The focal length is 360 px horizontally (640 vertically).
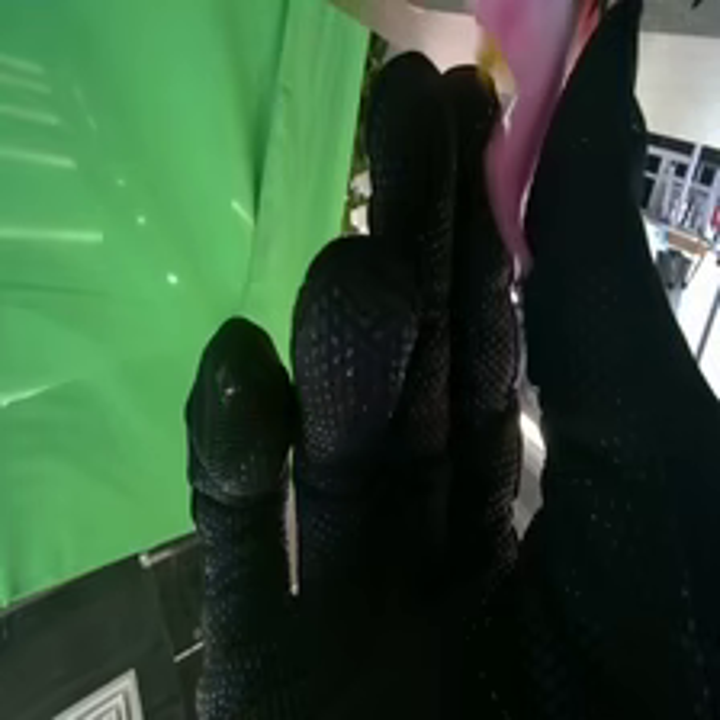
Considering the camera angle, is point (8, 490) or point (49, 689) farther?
point (49, 689)

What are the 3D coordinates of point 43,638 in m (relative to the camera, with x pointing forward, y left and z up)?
(1.974, 1.752, -0.863)

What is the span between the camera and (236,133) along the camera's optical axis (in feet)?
3.595

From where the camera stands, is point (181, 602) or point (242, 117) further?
point (181, 602)

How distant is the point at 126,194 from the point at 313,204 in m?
0.557

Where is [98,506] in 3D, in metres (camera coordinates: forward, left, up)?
(1.152, 0.850, -0.267)

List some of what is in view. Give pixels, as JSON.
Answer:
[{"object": "pink flower", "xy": [531, 72]}]

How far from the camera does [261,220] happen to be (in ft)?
3.884

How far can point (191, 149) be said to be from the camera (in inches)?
40.94

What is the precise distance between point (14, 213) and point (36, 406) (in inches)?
11.96

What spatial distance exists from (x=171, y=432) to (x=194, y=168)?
507 mm

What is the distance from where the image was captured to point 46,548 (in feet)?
3.582

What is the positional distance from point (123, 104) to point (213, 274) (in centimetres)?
34.9

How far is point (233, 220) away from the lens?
1157 mm

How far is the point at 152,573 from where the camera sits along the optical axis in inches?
92.67

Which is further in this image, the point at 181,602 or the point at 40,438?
the point at 181,602

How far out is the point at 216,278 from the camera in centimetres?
117.1

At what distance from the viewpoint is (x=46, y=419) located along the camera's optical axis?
1010mm
